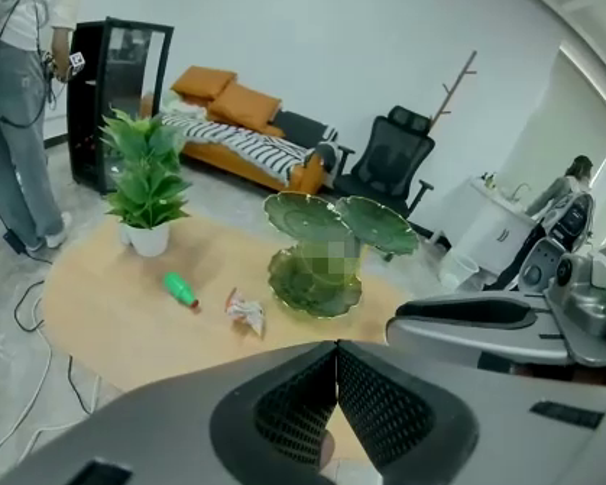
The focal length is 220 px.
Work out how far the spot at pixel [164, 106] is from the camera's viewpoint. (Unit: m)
That's 1.646 metres.

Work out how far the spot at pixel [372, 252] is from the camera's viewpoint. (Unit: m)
That's 1.632 metres.

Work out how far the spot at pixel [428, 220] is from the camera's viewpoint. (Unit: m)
That's 2.042 metres.

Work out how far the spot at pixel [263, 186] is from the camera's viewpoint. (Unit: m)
That's 1.930 metres.

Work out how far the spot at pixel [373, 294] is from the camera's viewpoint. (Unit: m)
That's 0.613 metres.

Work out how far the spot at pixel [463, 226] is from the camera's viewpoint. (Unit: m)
That's 1.625 metres.

